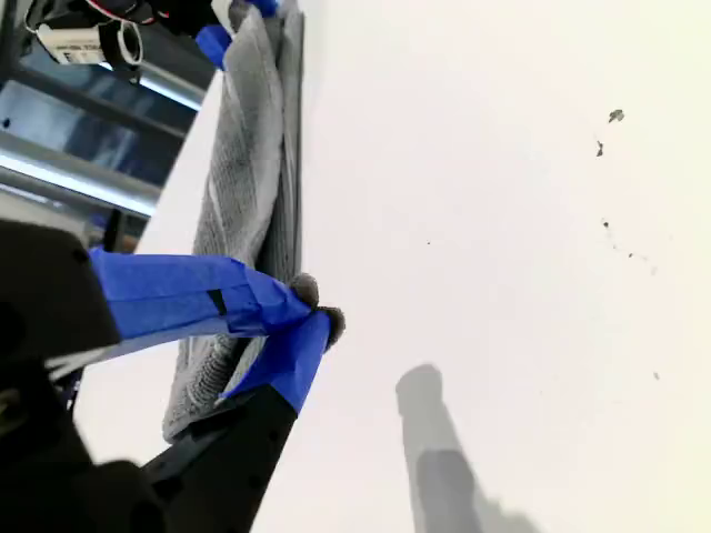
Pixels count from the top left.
(1) Range to point [546, 273]? Answer in a sentence.
Solution: Point [546, 273] sits about 12.3 cm away.
(2) Estimate the camera's range to point [543, 365]. Tell me briefly.
Solution: Approximately 11.7 cm.
(3) Of point [692, 34] and point [448, 358], which has the smaller depth? Answer in a sentence.
Solution: Point [692, 34] is closest.
(4) For the log: distance between point [667, 513] and point [454, 221]? Tell me briefly.
Solution: 9.2 cm or so.
(5) Quick one: point [667, 513] or point [454, 221], which is farther out from the camera? Answer in a sentence.
Solution: That's point [454, 221].
(6) In three-dimensional space, how far apart are point [543, 365] and point [448, 358]? Answer in a sentence.
Solution: That's roughly 3.1 cm.
